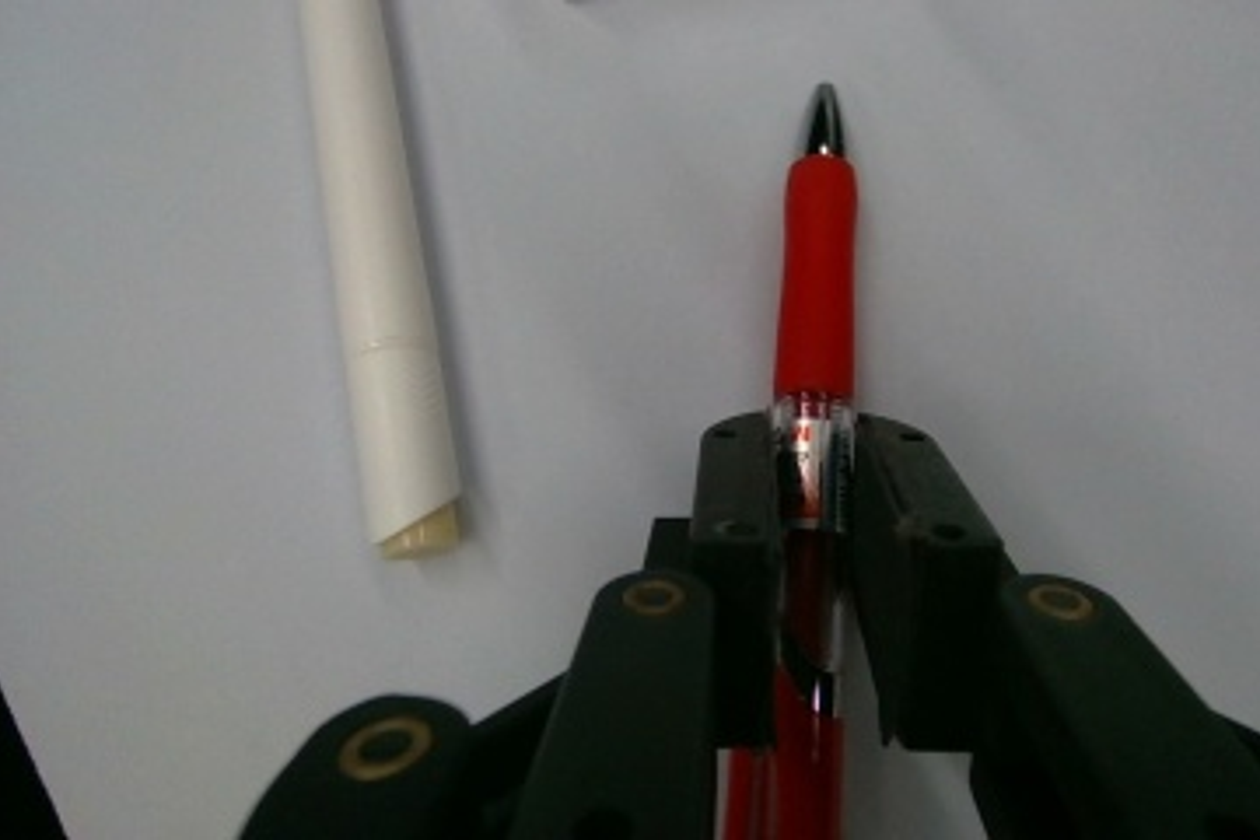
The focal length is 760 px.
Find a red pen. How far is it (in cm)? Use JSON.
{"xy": [782, 803], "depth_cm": 8.2}
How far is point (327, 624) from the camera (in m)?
0.106
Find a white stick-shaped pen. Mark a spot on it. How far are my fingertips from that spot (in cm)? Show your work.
Where the fingertips would meet: pixel (794, 464), depth ≈ 11.2 cm
White stick-shaped pen: pixel (397, 390), depth ≈ 10.7 cm
Forward = object depth - fingertip depth = 10.7 - 11.2 = -0.5 cm
Right of the fingertips ≈ -5.6 cm
Down from the fingertips ≈ -1.1 cm
Total distance = √(forward² + right² + down²) = √((-0.5)² + (-5.6)² + (-1.1)²) = 5.7 cm
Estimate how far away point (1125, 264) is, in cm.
12.4
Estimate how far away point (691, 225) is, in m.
0.124
